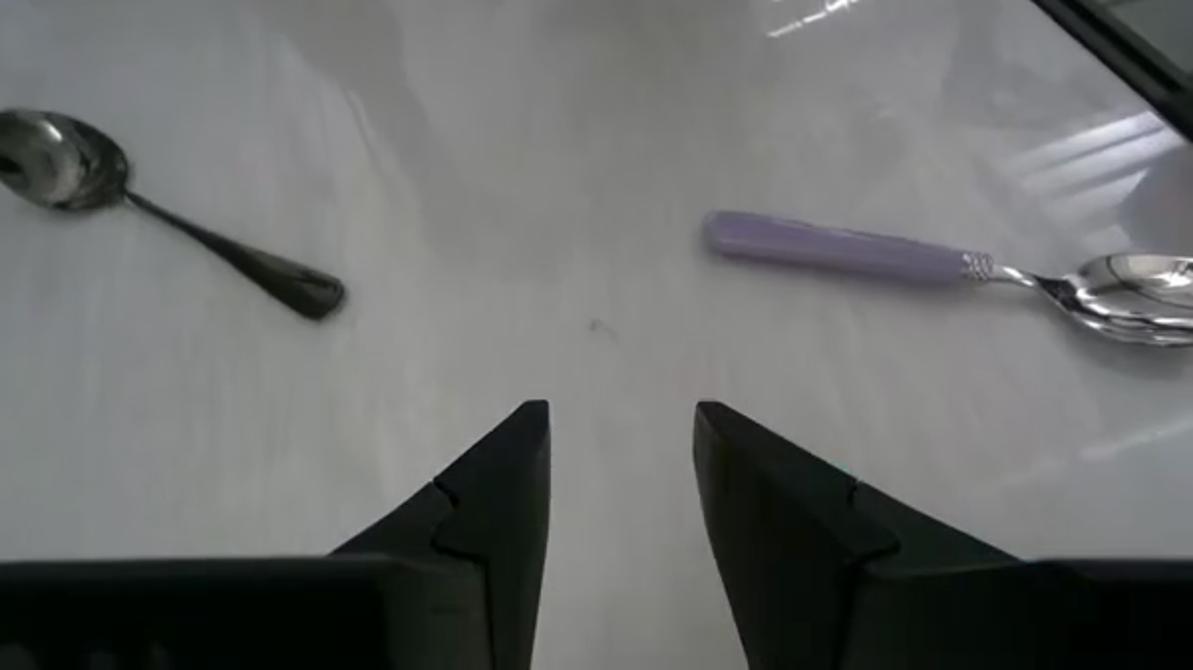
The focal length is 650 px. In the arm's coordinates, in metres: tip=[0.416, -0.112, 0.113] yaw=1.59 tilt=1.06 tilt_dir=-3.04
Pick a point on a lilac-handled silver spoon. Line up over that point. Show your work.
Lilac-handled silver spoon: at (915, 263)
Spot straight below the gripper: (647, 601)
Error right in the image ~ 0.101 m
Error up in the image ~ 0.100 m
Image right, in the arm's axes = (cos(yaw), sin(yaw)) = (cos(1.59), sin(1.59)) = (-0.019, 1.000)
Image up, in the arm's axes = (-sin(yaw), cos(yaw)) = (-1.000, -0.019)
Move = error right * image right + error up * image up = 0.101 * (-0.019, 1.000) + 0.100 * (-1.000, -0.019) = (-0.102, 0.099) m
New position = tip + move = (0.416, -0.112) + (-0.102, 0.099) = (0.314, -0.013) m
Distance to move = sqrt((-0.102)**2 + 0.099**2) = 0.142 m
Lined up already (within 0.02 m)? 0.142 >= 0.02, so no
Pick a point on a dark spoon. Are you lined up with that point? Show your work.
Dark spoon: at (56, 162)
Spot straight below the gripper: (647, 601)
Error right in the image ~ -0.248 m
Error up in the image ~ 0.183 m
Image right, in the arm's axes = (cos(yaw), sin(yaw)) = (cos(1.59), sin(1.59)) = (-0.019, 1.000)
Image up, in the arm's axes = (-sin(yaw), cos(yaw)) = (-1.000, -0.019)
Move = error right * image right + error up * image up = -0.248 * (-0.019, 1.000) + 0.183 * (-1.000, -0.019) = (-0.178, -0.251) m
New position = tip + move = (0.416, -0.112) + (-0.178, -0.251) = (0.238, -0.363) m
Distance to move = sqrt((-0.178)**2 + (-0.251)**2) = 0.308 m
Lined up (within 0.02 m)? 0.308 >= 0.02, so no
